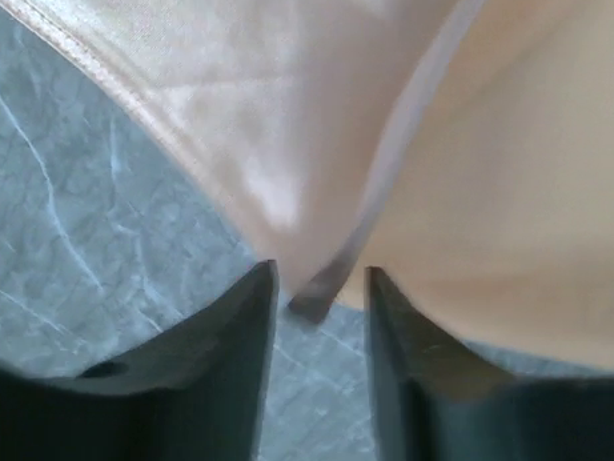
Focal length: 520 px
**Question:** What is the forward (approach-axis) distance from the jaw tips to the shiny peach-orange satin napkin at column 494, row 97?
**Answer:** Approx. 73 millimeters.

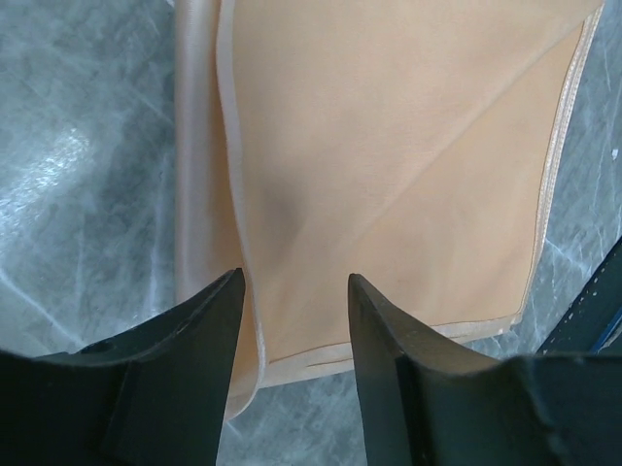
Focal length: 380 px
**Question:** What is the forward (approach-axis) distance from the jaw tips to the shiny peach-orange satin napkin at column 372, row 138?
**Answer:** Approx. 82 millimeters.

